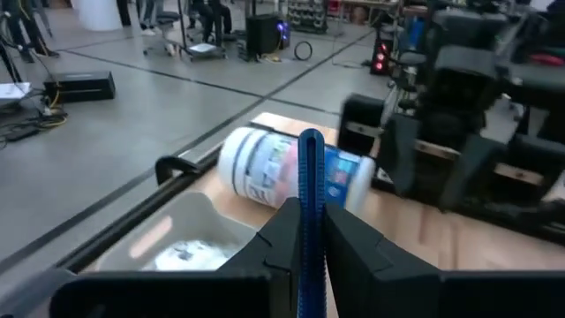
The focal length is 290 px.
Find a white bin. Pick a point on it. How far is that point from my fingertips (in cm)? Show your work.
Where the fingertips would meet: at (311, 212), depth ~ 11.0 cm
White bin: at (99, 13), depth ~ 435.5 cm
Forward = object depth - fingertip depth = 435.5 - 11.0 = 424.5 cm
Right of the fingertips ~ -287.2 cm
Down from the fingertips ~ -230.5 cm
Straight-line distance = sqrt(forward**2 + right**2 + down**2) = sqrt(424.5**2 + (-287.2)**2 + (-230.5)**2) = 562.0 cm
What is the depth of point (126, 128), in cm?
237.7
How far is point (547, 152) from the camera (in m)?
0.227
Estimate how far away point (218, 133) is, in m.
2.352
